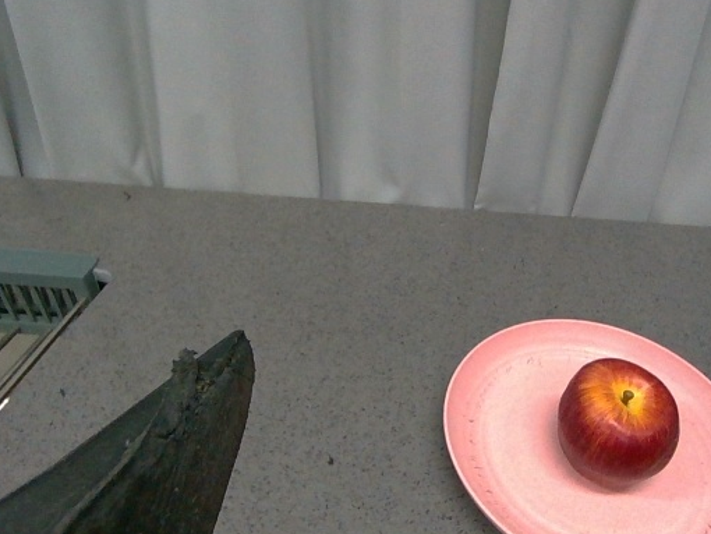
For the plate at pixel (685, 523), give the up-or-down offset from the gripper's boresight in the wrist image.
A. down 27.6cm
B. up 27.6cm
Answer: A.
What horizontal-and-vertical displacement aligns the gripper with the apple?
A. right 11.2cm; up 20.7cm
B. right 11.2cm; down 20.7cm
C. left 11.2cm; down 20.7cm
D. left 11.2cm; up 20.7cm
Answer: B.
How far does the hand have to reach forward to get level with the plate at pixel (685, 523)?
A. 4.0cm
B. 14.9cm
C. 7.7cm
Answer: B.
The plate at pixel (685, 523) sideways from the fingers: how far?
A. left 16.2cm
B. right 16.2cm
Answer: B.
